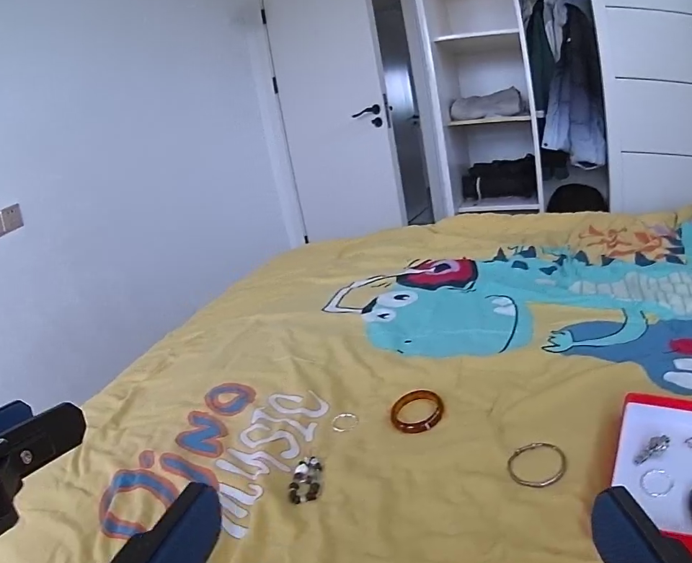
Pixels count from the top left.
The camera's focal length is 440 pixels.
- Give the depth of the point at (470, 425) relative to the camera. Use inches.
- ~21.1 inches.
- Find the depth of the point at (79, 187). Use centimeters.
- ~154.0 centimeters.
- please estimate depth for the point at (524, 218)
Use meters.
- ~1.316 meters.
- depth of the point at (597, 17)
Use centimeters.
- ~125.9 centimeters.
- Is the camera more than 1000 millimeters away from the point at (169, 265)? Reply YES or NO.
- YES.
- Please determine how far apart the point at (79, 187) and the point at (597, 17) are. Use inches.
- ~81.1 inches.
